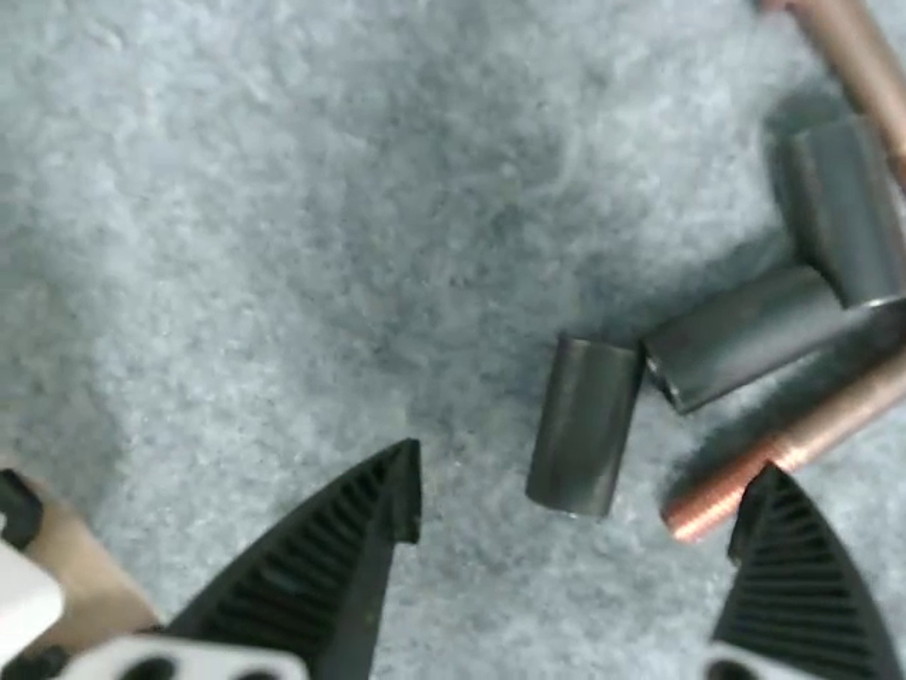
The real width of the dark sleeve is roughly 17 mm.
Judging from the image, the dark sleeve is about 33 mm long.
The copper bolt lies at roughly 124 mm from the camera.
